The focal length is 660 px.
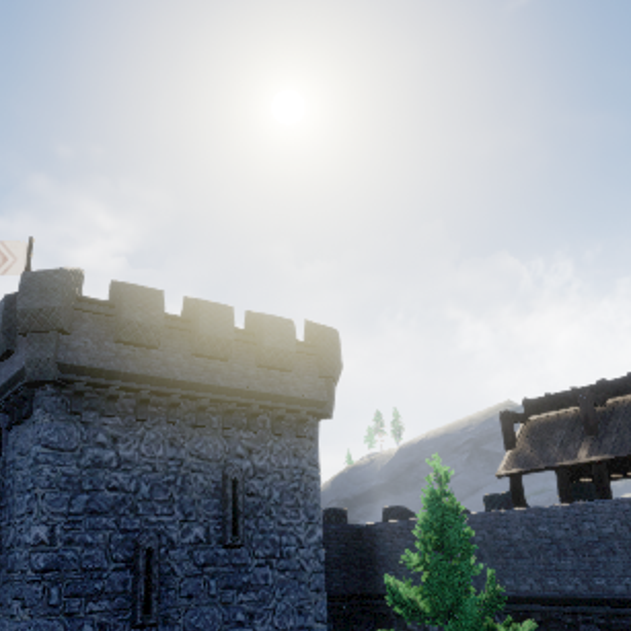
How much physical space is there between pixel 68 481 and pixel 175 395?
13.2ft

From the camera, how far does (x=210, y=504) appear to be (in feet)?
66.4

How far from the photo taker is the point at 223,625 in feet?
63.4

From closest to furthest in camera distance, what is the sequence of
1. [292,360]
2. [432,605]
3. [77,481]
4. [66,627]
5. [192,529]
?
[432,605] < [66,627] < [77,481] < [192,529] < [292,360]

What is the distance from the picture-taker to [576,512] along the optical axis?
19.8 meters

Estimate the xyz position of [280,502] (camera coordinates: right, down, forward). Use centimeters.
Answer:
(-123, 629, 2188)

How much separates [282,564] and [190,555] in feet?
11.0

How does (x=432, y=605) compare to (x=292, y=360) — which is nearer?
(x=432, y=605)

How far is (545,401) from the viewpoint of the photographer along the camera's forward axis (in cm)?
2371

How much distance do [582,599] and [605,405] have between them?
596 cm

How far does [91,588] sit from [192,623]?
3213mm

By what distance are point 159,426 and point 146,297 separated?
13.1ft

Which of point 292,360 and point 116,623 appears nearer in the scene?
point 116,623

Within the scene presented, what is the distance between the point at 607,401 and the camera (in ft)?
71.5

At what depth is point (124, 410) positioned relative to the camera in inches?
765

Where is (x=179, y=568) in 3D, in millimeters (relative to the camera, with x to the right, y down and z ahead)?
(-4002, 7415, 19030)

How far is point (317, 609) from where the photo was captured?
21.5 metres

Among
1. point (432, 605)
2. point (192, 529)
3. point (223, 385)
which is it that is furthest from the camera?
point (223, 385)

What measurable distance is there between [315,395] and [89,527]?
8.96 m

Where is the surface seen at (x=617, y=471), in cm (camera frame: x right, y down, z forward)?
(1034, 547, 2335)

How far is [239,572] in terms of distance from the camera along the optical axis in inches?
794

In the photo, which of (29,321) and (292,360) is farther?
(292,360)

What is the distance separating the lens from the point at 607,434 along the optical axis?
20374 millimetres
